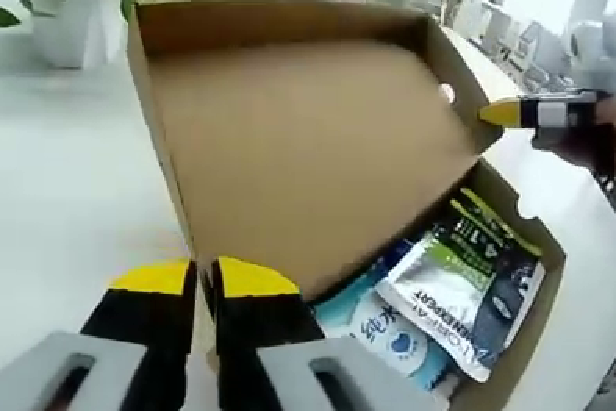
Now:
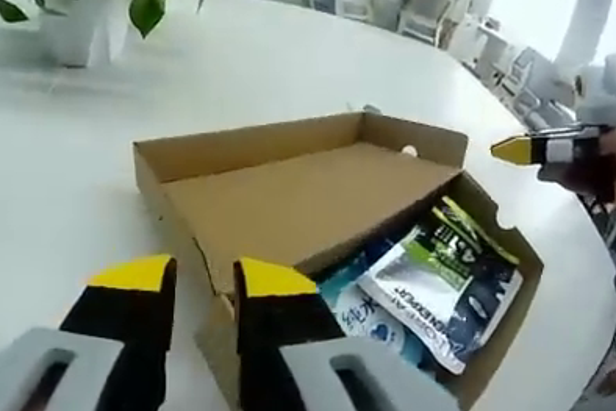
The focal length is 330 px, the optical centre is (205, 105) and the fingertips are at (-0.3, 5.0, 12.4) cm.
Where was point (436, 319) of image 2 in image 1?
[460, 324]
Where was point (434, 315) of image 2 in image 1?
[457, 320]
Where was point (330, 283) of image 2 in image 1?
[348, 292]
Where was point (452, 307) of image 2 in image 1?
[476, 309]
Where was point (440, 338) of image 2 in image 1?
[464, 344]
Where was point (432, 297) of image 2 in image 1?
[454, 300]
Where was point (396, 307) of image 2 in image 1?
[417, 314]
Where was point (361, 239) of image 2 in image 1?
[379, 241]
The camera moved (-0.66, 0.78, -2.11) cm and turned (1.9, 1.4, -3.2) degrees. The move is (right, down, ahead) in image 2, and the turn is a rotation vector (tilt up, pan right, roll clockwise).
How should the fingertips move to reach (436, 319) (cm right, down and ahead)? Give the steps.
Same point in image 1: (460, 324)
Lens distortion: too large to triangulate
Depth by eye: about 15.5 cm
Right of the camera: about 16.7 cm
Down from the camera: about 15.4 cm
Offset = (right, down, depth) - fingertips = (16.7, 15.4, 15.5) - (-0.3, 5.0, 12.4) = (17.0, 10.4, 3.1) cm
Is that point where the fingertips would close? no
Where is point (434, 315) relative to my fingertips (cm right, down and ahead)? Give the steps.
Same point in image 1: (457, 320)
Lens distortion: too large to triangulate
Depth by eye: about 15.8 cm
Right of the camera: about 16.5 cm
Down from the camera: about 15.1 cm
Offset = (right, down, depth) - fingertips = (16.5, 15.1, 15.8) - (-0.3, 5.0, 12.4) = (16.8, 10.1, 3.4) cm
Is that point where the fingertips would close? no
